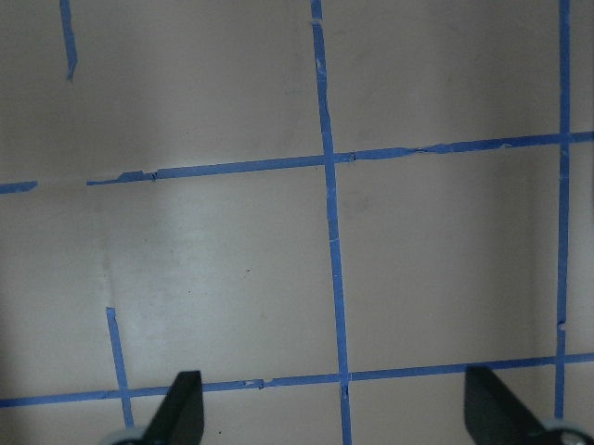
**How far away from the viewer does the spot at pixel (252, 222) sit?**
17.7 in

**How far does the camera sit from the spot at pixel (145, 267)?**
18.0 in

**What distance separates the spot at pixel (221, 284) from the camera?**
18.1 in

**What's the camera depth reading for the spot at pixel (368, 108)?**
16.9 in

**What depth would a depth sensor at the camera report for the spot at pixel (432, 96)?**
16.8 in

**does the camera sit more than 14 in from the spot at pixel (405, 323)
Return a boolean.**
true

